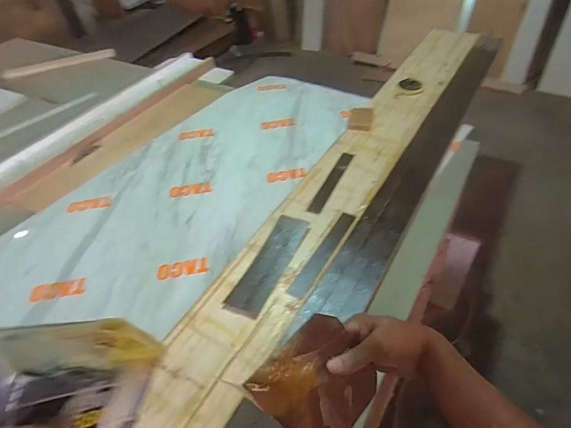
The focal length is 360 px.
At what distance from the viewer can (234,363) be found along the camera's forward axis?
668 mm

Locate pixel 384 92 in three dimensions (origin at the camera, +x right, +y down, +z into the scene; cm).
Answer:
(37.1, -45.3, 132.1)

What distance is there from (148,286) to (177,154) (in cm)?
49.2

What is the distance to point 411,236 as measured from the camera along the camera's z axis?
2.729ft

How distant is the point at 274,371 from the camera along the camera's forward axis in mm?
394

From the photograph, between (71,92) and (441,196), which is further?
(71,92)

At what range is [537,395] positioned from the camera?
4.645 feet

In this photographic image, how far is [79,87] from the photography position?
1833 mm

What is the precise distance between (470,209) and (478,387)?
1.752 meters

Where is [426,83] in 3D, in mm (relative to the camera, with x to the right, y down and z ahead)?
(531, -488, 1318)

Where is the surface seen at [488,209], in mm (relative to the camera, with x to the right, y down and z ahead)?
(1070, -26, 1823)

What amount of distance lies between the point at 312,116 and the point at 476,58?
2.478 ft

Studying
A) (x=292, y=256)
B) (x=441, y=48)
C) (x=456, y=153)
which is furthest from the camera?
(x=441, y=48)

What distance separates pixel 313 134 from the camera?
1.182 metres

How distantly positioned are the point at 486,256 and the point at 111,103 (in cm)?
186.3

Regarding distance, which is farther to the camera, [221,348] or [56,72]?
[56,72]

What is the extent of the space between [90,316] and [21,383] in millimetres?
474

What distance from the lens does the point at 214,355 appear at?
2.237ft

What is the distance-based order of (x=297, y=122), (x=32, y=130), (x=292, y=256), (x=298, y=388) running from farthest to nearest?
(x=32, y=130) > (x=297, y=122) > (x=292, y=256) > (x=298, y=388)

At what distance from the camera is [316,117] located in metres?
1.261

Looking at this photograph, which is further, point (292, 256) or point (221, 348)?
point (292, 256)

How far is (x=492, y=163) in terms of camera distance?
1829mm

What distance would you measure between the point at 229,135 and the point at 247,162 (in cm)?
20.3
